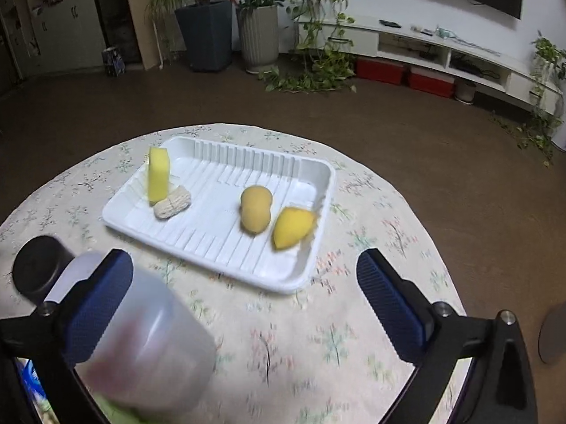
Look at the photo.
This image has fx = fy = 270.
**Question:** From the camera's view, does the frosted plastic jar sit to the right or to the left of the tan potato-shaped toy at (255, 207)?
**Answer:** left

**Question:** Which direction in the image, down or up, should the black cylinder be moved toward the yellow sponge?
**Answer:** up

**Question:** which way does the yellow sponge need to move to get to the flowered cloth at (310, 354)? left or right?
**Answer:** right

